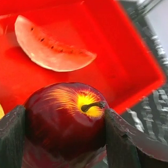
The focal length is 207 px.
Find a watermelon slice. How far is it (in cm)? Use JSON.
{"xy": [53, 54], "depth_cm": 37.8}
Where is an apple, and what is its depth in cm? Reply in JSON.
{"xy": [63, 125], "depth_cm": 12.8}
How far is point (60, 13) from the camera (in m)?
0.484
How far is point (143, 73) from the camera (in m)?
0.463
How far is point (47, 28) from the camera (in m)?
0.452
